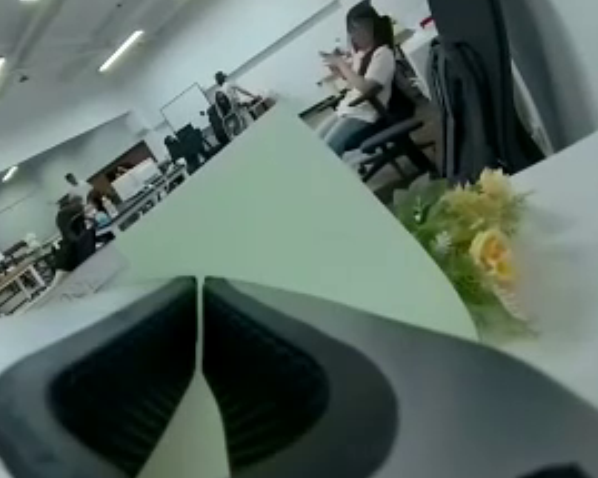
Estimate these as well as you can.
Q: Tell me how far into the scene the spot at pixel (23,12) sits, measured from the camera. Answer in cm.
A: 249.7
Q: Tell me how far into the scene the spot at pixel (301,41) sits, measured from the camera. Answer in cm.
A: 482.7
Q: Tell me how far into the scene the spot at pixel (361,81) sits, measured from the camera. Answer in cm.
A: 198.3
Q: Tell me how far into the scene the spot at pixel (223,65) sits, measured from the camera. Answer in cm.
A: 502.0
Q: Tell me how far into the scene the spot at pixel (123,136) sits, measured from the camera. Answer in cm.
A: 504.3
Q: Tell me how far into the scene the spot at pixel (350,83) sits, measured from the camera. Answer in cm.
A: 201.7
